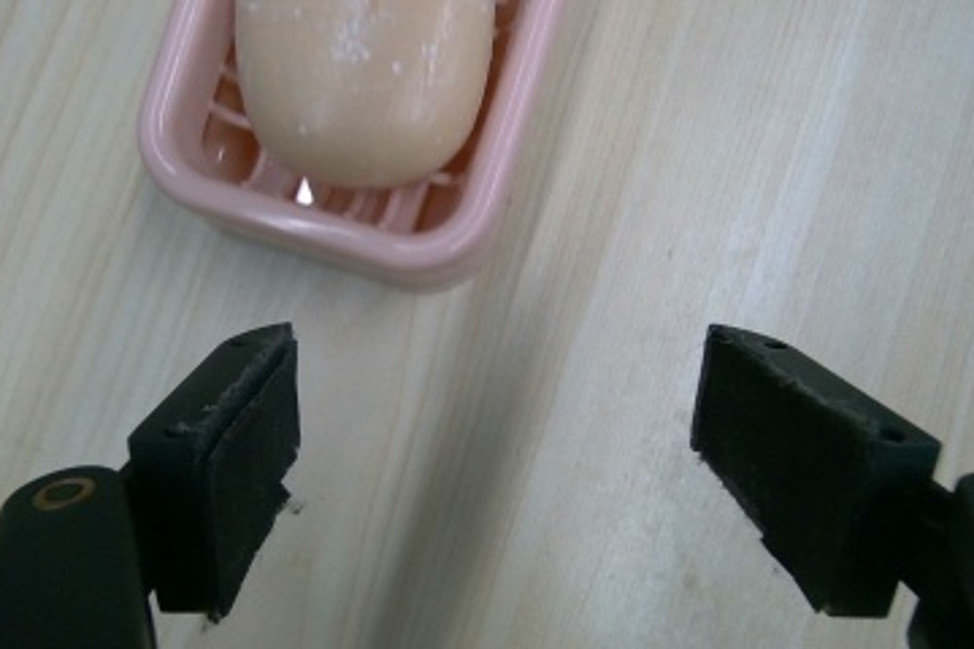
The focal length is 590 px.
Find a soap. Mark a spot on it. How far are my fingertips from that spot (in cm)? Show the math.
Where the fingertips would meet: pixel (496, 363), depth ≈ 11.4 cm
Soap: pixel (363, 74), depth ≈ 12.0 cm
Forward = object depth − fingertip depth = 12.0 − 11.4 = 0.6 cm
Right of the fingertips ≈ -2.7 cm
Down from the fingertips ≈ -5.9 cm
Distance = √(forward² + right² + down²) = √(0.6² + (-2.7)² + (-5.9)²) = 6.5 cm
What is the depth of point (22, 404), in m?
0.163
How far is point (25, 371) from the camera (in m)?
0.163
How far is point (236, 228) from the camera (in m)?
0.141
